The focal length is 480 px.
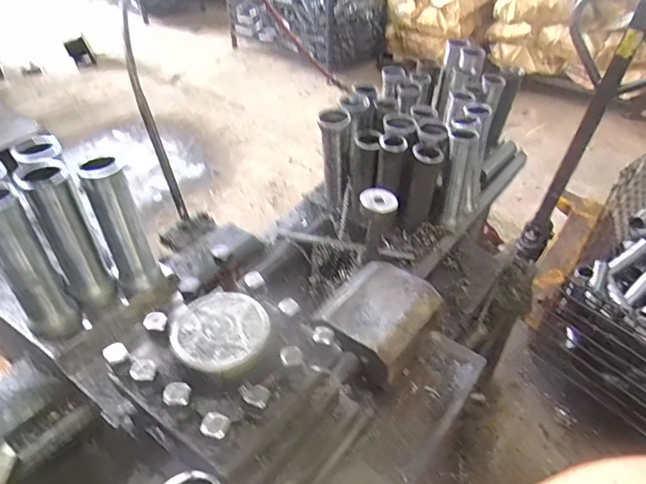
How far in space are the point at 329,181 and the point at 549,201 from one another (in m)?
1.012

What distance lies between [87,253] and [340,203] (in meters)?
0.443

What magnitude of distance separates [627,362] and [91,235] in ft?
4.338

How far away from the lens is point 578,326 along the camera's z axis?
4.354 feet

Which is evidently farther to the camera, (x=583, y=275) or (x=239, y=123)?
(x=239, y=123)

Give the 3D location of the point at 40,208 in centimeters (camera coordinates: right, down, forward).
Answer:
(-31.5, -3.7, 55.4)

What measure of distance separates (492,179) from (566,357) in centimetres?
66.1

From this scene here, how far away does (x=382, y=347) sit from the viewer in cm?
54.6

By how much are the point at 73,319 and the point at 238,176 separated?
76.11 inches

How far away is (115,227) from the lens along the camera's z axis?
606mm

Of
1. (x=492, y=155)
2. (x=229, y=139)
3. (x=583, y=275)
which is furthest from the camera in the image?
(x=229, y=139)

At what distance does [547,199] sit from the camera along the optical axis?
1.566 meters

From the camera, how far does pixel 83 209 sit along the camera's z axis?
58.9cm

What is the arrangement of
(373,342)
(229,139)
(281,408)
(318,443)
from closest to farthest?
1. (281,408)
2. (318,443)
3. (373,342)
4. (229,139)

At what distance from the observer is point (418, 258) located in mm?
832

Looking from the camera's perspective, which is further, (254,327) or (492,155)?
(492,155)

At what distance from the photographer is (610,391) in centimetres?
132.7

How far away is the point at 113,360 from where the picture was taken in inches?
16.67

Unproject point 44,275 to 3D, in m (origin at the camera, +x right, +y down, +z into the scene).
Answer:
(-0.323, 0.039, 0.576)

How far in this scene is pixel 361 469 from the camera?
0.520m

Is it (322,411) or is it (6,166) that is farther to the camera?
(6,166)

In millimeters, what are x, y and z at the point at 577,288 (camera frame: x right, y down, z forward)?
(710, 129, 1281)

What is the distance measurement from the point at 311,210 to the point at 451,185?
27.2 centimetres
